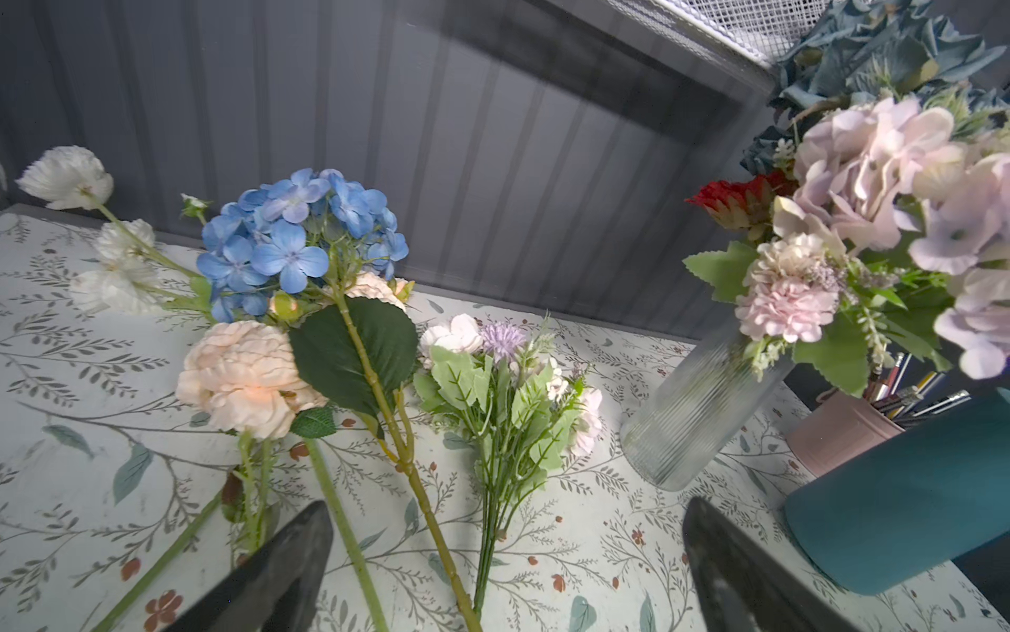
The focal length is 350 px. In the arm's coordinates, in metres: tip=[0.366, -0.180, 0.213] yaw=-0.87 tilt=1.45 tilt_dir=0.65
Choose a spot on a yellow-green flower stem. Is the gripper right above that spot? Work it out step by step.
Yellow-green flower stem: at (405, 446)
Where the gripper would land: below the image
Offset right in the image ≈ -0.026 m
Offset up in the image ≈ 0.121 m
Image right, in the arm's axes = (cos(yaw), sin(yaw)) = (cos(-0.87), sin(-0.87)) = (0.645, -0.764)
Image up, in the arm's axes = (-sin(yaw), cos(yaw)) = (0.764, 0.645)
Move = offset right * image right + offset up * image up = -0.026 * (0.645, -0.764) + 0.121 * (0.764, 0.645) = (0.076, 0.098) m
Target = tip + move = (0.366, -0.180) + (0.076, 0.098) = (0.442, -0.082) m
Distance to move = sqrt(0.076^2 + 0.098^2) = 0.124 m
Lined up (within 0.02 m)? 0.124 >= 0.02, so no
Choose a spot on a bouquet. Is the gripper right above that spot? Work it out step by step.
Bouquet: at (871, 259)
Where the gripper would land: below the image
Offset right in the image ≈ 0.167 m
Offset up in the image ≈ 0.109 m
Image right, in the arm's axes = (cos(yaw), sin(yaw)) = (cos(-0.87), sin(-0.87)) = (0.645, -0.764)
Image up, in the arm's axes = (-sin(yaw), cos(yaw)) = (0.764, 0.645)
Move = offset right * image right + offset up * image up = 0.167 * (0.645, -0.764) + 0.109 * (0.764, 0.645) = (0.191, -0.057) m
Target = tip + move = (0.366, -0.180) + (0.191, -0.057) = (0.557, -0.237) m
Distance to move = sqrt(0.191^2 + (-0.057)^2) = 0.199 m
Lined up (within 0.02 m)? 0.199 >= 0.02, so no
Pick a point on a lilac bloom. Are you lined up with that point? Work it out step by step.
Lilac bloom: at (292, 194)
Where the gripper would land: below the image
Offset right in the image ≈ -0.158 m
Offset up in the image ≈ 0.226 m
Image right, in the arm's axes = (cos(yaw), sin(yaw)) = (cos(-0.87), sin(-0.87)) = (0.645, -0.764)
Image up, in the arm's axes = (-sin(yaw), cos(yaw)) = (0.764, 0.645)
Move = offset right * image right + offset up * image up = -0.158 * (0.645, -0.764) + 0.226 * (0.764, 0.645) = (0.071, 0.266) m
Target = tip + move = (0.366, -0.180) + (0.071, 0.266) = (0.437, 0.086) m
Distance to move = sqrt(0.071^2 + 0.266^2) = 0.275 m
Lined up (within 0.02 m)? 0.275 >= 0.02, so no
